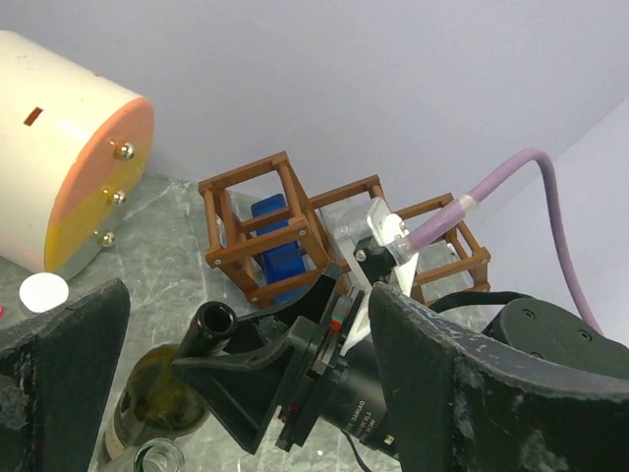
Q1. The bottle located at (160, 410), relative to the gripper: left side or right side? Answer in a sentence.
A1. That's left.

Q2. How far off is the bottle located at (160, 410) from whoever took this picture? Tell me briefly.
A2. Maybe 325 millimetres.

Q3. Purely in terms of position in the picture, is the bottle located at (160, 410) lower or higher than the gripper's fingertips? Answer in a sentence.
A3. In the picture, the bottle located at (160, 410) appears lower than the gripper's fingertips.

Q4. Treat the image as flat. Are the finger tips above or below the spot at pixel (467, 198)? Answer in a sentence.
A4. The finger tips appear below the spot at pixel (467, 198) in the image.

